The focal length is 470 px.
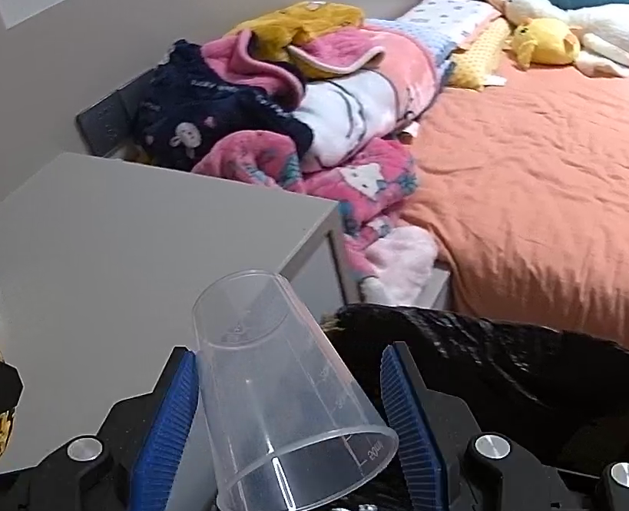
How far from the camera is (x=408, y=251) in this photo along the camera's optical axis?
28.30 inches

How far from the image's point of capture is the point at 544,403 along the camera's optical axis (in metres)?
0.362

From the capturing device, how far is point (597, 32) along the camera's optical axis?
1.084 m

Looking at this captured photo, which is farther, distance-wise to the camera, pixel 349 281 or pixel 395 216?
pixel 395 216

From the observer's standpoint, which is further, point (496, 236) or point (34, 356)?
point (496, 236)

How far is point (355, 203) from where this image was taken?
69.1 cm

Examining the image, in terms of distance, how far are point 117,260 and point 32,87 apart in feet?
1.260

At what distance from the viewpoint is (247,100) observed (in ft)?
2.008

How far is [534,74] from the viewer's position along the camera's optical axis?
43.58 inches

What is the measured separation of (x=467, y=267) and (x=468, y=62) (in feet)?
2.244

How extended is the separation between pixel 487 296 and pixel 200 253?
51.2cm

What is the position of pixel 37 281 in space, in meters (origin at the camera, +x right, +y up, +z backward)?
(-0.270, -0.027, -0.404)

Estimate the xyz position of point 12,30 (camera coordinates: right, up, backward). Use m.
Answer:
(-0.425, 0.318, -0.512)

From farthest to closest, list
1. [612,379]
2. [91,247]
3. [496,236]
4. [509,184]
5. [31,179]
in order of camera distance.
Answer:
[509,184]
[496,236]
[31,179]
[91,247]
[612,379]

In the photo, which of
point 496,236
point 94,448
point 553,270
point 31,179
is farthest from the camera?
point 496,236

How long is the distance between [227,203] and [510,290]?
1.597 ft

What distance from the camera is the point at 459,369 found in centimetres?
39.4

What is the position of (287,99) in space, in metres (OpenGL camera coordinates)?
(-0.037, 0.219, -0.638)

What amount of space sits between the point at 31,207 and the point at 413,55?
76.8cm

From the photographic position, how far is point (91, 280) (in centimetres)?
38.4

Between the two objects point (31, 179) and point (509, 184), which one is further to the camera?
point (509, 184)

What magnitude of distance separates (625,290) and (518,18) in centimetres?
105.1

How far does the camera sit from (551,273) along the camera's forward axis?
0.668m
